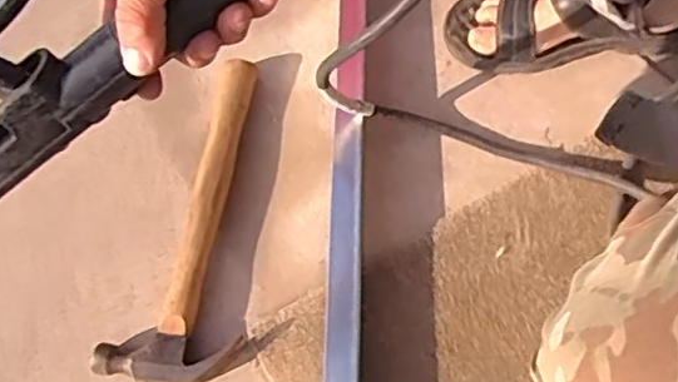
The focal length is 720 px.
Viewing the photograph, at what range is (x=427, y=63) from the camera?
2.544ft

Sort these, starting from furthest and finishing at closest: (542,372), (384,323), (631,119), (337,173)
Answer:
(337,173)
(384,323)
(631,119)
(542,372)

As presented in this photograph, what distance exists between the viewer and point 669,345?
0.860 ft

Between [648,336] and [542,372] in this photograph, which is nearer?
[648,336]

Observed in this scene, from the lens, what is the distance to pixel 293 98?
2.527 feet

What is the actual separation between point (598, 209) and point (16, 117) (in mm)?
509

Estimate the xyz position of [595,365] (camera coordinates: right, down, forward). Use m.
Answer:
(0.099, 0.067, 0.274)

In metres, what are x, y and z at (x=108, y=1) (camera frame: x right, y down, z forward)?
(-0.121, -0.099, 0.386)

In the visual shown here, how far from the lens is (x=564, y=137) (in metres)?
0.72

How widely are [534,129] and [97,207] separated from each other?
448mm

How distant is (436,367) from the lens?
0.63 meters

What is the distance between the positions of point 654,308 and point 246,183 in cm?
50.1

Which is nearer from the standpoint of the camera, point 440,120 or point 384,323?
point 384,323

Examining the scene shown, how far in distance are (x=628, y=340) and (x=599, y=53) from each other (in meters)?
0.55

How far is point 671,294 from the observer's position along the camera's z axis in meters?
0.28

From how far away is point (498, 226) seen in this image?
2.229ft

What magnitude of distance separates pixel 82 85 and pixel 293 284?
1.115ft

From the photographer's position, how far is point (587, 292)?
30.7 cm

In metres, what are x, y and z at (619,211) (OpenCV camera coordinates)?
(0.261, 0.019, 0.660)

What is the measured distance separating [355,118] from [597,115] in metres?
0.25

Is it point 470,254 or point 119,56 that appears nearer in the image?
point 119,56

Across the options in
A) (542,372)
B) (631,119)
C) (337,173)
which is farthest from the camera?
(337,173)

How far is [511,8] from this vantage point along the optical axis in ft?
2.37
